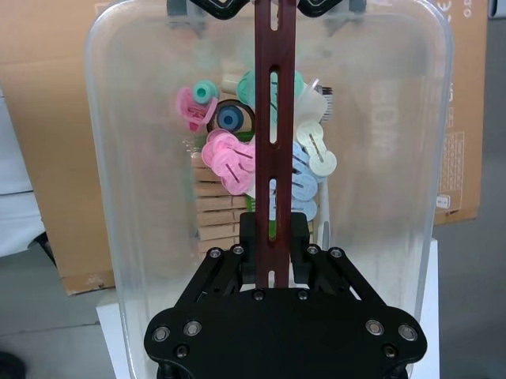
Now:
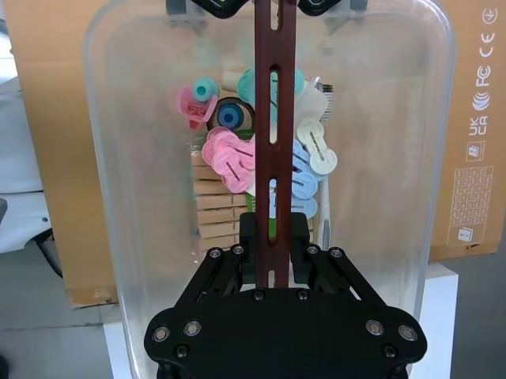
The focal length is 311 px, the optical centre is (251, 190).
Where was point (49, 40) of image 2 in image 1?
[24, 42]
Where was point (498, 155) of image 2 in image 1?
[468, 121]
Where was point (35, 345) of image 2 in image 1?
[48, 346]
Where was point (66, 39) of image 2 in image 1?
[39, 40]
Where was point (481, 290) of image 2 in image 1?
[482, 265]
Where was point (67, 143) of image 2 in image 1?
[50, 138]
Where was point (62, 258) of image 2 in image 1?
[54, 248]
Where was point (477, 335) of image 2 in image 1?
[482, 310]
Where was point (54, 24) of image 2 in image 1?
[26, 26]
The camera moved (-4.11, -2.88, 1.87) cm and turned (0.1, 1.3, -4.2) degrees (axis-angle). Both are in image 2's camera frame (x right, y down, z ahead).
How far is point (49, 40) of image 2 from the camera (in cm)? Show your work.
In image 1: (24, 42)
Lens distortion: small
With the camera's turn undone = (24, 42) rotated by (-0.1, -1.3, 4.2) degrees = (25, 23)
Disparity in x = 25 - 49 = -24 px
Pixels from centre = 25 - 251 = -226 px
Depth = (focal length · move right - pixels from centre · move ahead) / disparity = (311 · (-4.11) - (-226) · 1.87) / (-24) = (-1278.21 - (-422.62)) / (-24) = -855.59 / (-24) = 35.6 cm
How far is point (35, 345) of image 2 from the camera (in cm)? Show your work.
In image 1: (48, 346)
Lens distortion: small
With the camera's turn undone = (48, 346) rotated by (-0.1, -1.3, 4.2) degrees = (26, 333)
Disparity in y = 333 - 345 = -12 px
Pixels from centre = 333 - 190 = 143 px
Depth = (focal length · move down - pixels from centre · move ahead) / disparity = (311 · (-2.88) - 143 · 1.87) / (-12) = (-895.68 - 267.41) / (-12) = -1163.09 / (-12) = 96.9 cm
